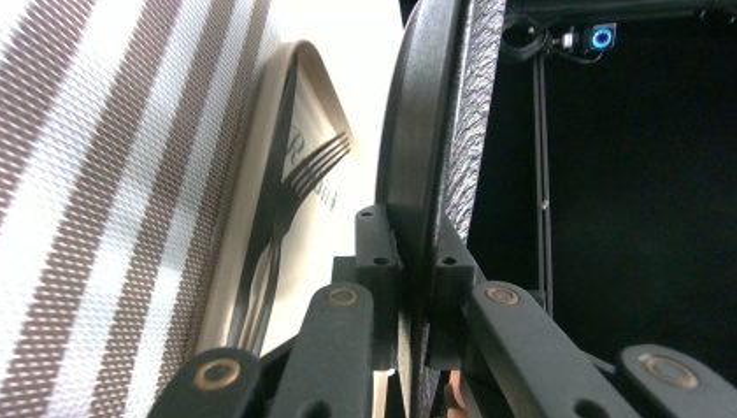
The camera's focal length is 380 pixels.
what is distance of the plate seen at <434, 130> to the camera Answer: 0.077 m
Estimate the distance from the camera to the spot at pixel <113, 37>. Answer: 0.101 m
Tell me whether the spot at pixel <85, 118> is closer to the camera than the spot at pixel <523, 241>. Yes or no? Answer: Yes
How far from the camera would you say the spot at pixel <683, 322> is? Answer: 1.019 m
